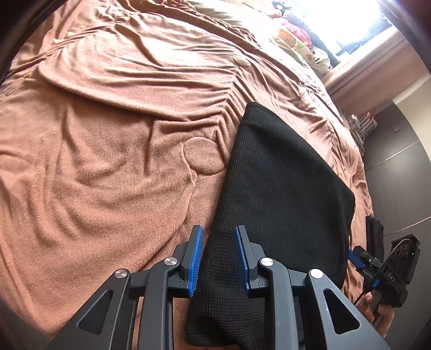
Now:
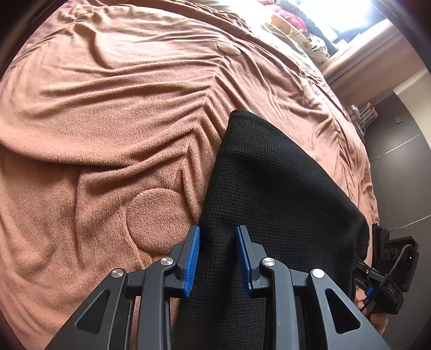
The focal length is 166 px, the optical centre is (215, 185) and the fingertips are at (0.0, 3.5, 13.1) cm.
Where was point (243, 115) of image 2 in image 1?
[256, 105]
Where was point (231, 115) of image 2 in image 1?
[247, 105]
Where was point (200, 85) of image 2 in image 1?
[223, 86]
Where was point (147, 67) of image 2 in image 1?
[187, 69]
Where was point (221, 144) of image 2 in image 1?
[241, 122]
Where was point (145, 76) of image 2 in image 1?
[187, 75]
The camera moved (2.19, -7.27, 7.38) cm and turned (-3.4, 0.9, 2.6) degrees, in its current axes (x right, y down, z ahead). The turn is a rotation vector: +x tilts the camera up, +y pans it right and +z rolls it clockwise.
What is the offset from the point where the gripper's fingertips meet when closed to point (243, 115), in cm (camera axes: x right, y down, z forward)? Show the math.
Match in image 1: (256, 105)
Lens distortion: too large to triangulate
Depth by eye ~ 15.2 cm
Right of the camera ~ 2.8 cm
Down from the camera ~ -7.0 cm
Offset = (right, down, depth) - fingertips = (2.8, -7.0, 15.2) - (0.0, 3.5, 13.1) = (2.8, -10.5, 2.1) cm
Between the fingers? no
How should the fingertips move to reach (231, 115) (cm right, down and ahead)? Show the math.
Match in image 1: (247, 105)
Lens distortion: too large to triangulate
Depth by eye ~ 15.5 cm
Right of the camera ~ 1.5 cm
Down from the camera ~ -7.1 cm
Offset = (right, down, depth) - fingertips = (1.5, -7.1, 15.5) - (0.0, 3.5, 13.1) = (1.5, -10.6, 2.4) cm
Between the fingers? no
